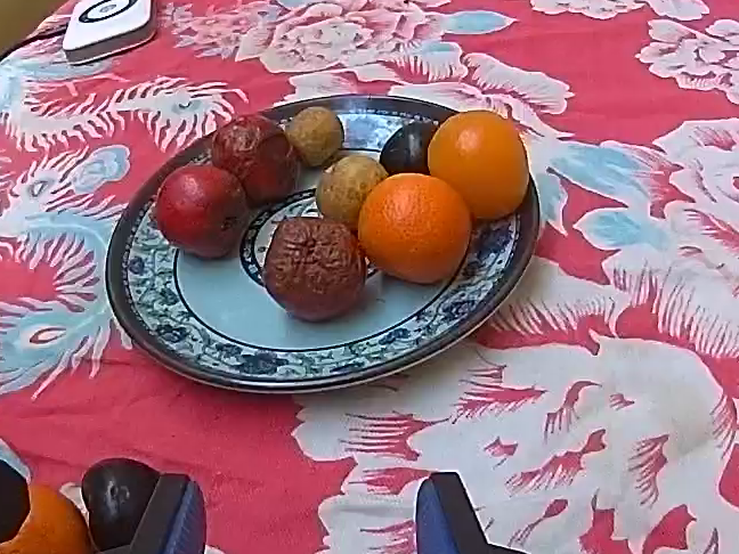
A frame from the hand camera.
width of the brown round fruit located at (315,269): 0.03 m
line length the brown round fruit located at (315,269) to the patterned plate located at (208,320): 0.05 m
the wrinkled red fruit located at (201,202) or the brown round fruit located at (315,269) farther away: the wrinkled red fruit
